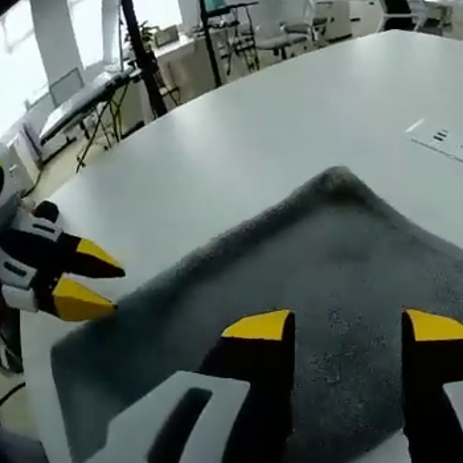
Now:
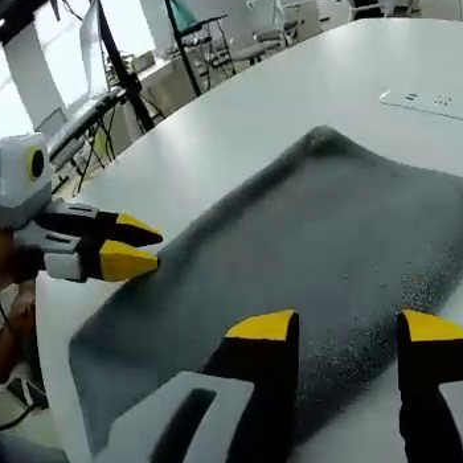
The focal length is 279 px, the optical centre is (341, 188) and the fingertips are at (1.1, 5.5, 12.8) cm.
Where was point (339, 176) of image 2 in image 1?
[354, 232]
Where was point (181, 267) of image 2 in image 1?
[168, 302]
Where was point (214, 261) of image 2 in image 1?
[206, 301]
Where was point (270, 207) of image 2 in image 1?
[276, 253]
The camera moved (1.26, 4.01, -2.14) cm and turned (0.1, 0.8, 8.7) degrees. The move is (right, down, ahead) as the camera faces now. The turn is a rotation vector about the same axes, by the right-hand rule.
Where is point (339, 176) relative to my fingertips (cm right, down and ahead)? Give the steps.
Same point in image 1: (354, 232)
Lens distortion: small
Without the rotation = (354, 232) rotated by (-0.1, -0.8, -8.7) degrees = (357, 230)
Disparity in y = 230 − 176 = 54 px
Pixels from centre = 230 − 188 = 42 px
Depth = (focal length × move down − pixels from centre × move ahead) / disparity = (279 × 4.01 − 42 × (-2.14)) / 54 = (1118.79 − (-89.88)) / 54 = 1208.67 / 54 = 22.4 cm
Right of the camera = (x − centre x) × depth / focal length = (339 − 341) × 22.4 / 279 = -0.2 cm
Down from the camera = (y − centre y) × depth / focal length = (176 − 188) × 22.4 / 279 = -1.0 cm
From the fingertips = (right, down, depth) − fingertips = (-0.2, -1.0, 22.4) − (1.1, 5.5, 12.8) = (-1.3, -6.5, 9.6) cm
Between the fingers? no
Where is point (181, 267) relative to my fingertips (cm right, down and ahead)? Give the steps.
Same point in image 1: (168, 302)
Lens distortion: too large to triangulate
Depth ≈ 17.3 cm
Right of the camera ≈ -11.6 cm
Down from the camera ≈ 5.8 cm
From the fingertips = (right, down, depth) − fingertips = (-11.6, 5.8, 17.3) − (1.1, 5.5, 12.8) = (-12.7, 0.3, 4.5) cm
Between the fingers? no
